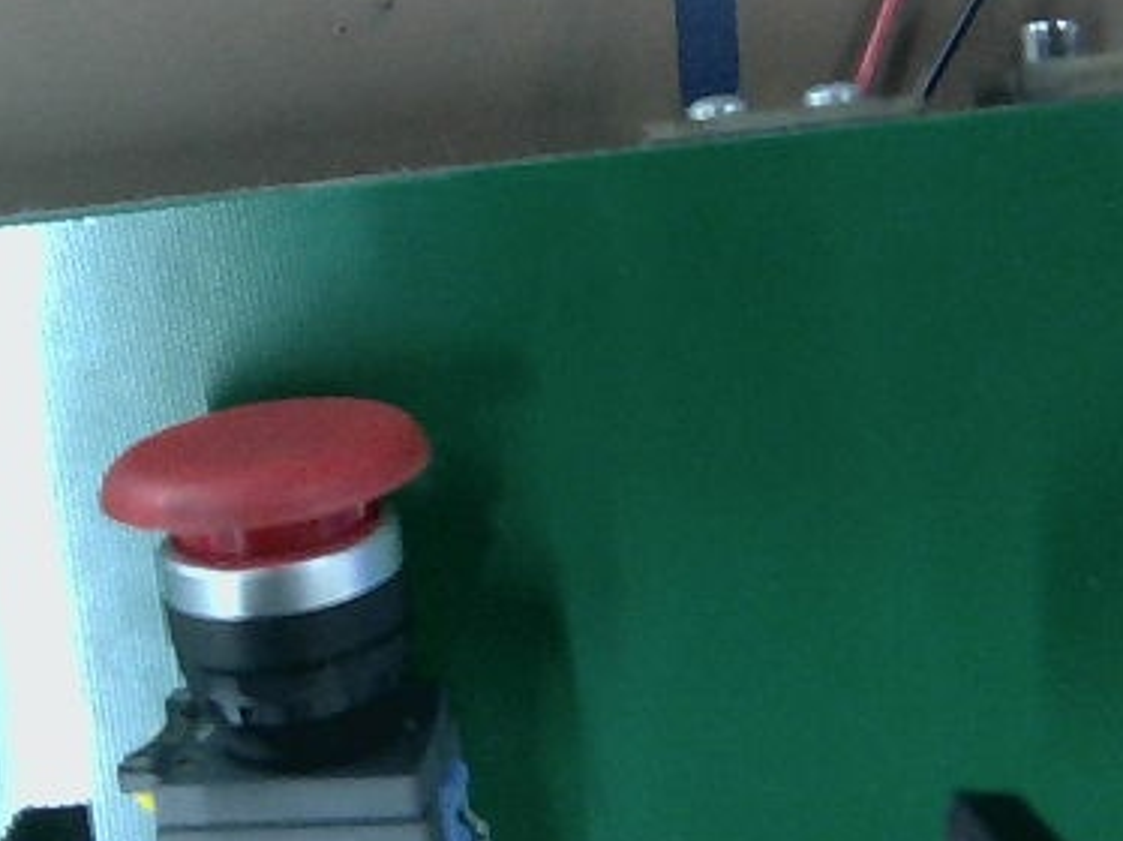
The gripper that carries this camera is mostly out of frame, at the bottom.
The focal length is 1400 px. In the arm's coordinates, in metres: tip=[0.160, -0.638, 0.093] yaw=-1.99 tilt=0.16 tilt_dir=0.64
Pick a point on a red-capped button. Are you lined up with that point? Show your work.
Red-capped button: at (253, 485)
Spot straight below the gripper: (525, 750)
Error right in the image ≈ -0.028 m
Error up in the image ≈ 0.041 m
Image right, in the arm's axes = (cos(yaw), sin(yaw)) = (cos(-1.99), sin(-1.99)) = (-0.407, -0.913)
Image up, in the arm's axes = (-sin(yaw), cos(yaw)) = (0.913, -0.407)
Move = error right × image right + error up × image up = -0.028 × (-0.407, -0.913) + 0.041 × (0.913, -0.407) = (0.049, 0.009) m
New position = tip + move = (0.160, -0.638) + (0.049, 0.009) = (0.209, -0.629) m
Length of the move = √(0.049² + 0.009²) = 0.050 m
Lined up (within 0.02 m)? 0.050 ≥ 0.02, so no
